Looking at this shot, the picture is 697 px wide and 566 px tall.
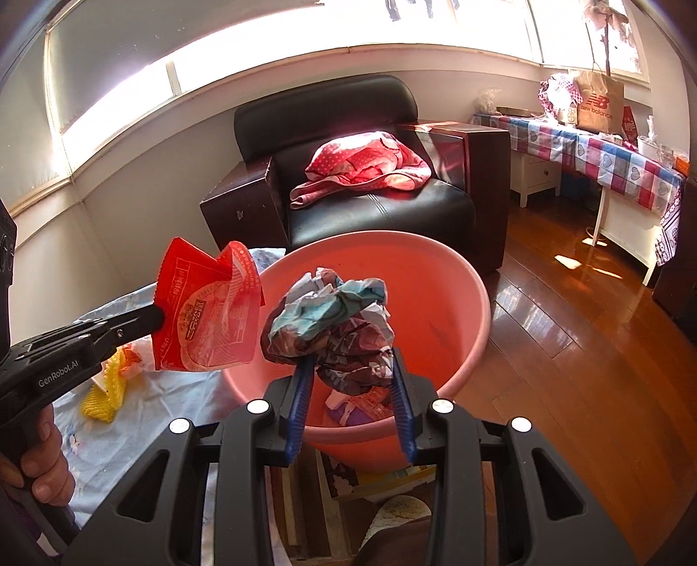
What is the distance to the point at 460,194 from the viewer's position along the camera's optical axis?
0.725 m

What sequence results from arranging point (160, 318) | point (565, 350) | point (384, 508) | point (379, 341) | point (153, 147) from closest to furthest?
point (379, 341)
point (160, 318)
point (384, 508)
point (565, 350)
point (153, 147)

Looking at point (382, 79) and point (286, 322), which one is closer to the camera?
point (286, 322)

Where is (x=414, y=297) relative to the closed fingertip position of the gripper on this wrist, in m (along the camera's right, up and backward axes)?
(0.073, 0.025, -0.173)

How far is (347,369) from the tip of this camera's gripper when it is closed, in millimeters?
22

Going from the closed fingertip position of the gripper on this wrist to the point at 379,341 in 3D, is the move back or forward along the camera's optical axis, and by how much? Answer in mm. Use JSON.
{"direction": "back", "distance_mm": 19}

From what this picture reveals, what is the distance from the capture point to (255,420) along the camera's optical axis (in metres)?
0.070

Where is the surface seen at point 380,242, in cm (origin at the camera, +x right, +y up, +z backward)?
(3.3, 4.9, -28.9)

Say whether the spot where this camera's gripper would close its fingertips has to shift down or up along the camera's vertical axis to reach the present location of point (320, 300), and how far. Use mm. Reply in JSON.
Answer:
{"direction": "up", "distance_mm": 31}

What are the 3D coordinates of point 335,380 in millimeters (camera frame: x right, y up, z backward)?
(-6, -39, -108)

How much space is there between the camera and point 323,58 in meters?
0.895

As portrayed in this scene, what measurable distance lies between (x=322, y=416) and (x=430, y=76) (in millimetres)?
1598

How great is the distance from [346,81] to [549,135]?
0.989 m

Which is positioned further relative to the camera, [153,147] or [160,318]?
[153,147]

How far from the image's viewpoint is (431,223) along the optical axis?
70.9cm

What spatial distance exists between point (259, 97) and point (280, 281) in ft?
3.692

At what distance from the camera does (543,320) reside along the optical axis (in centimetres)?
71.1

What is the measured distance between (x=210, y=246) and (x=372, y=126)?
1.024 meters

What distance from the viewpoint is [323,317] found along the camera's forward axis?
10.2 centimetres

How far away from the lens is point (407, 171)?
2.551ft

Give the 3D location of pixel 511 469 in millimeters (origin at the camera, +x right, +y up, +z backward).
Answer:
(45, -52, -52)

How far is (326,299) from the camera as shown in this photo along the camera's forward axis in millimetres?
107

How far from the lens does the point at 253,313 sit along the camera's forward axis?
15.8cm

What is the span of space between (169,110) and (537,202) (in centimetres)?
207.2

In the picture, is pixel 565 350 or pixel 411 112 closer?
pixel 565 350

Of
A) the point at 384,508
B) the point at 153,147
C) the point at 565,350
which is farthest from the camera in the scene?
the point at 153,147

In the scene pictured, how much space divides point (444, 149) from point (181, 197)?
1.202 meters
